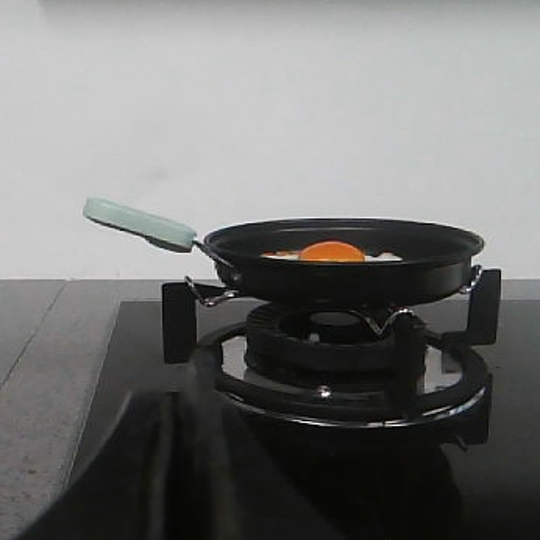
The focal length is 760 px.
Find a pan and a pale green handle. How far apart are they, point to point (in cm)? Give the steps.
Pan: pixel (431, 267), depth ≈ 39.7 cm
Pale green handle: pixel (169, 234), depth ≈ 41.3 cm
Difference across the image ≈ 13.7 cm
Depth difference = 41.3 − 39.7 = 1.6 cm
Straight-line distance = √(difference across the image² + depth difference²) = √(13.7² + 1.6²) = 13.8 cm
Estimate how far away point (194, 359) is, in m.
0.45
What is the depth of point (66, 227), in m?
0.74
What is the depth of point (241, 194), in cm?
73.2
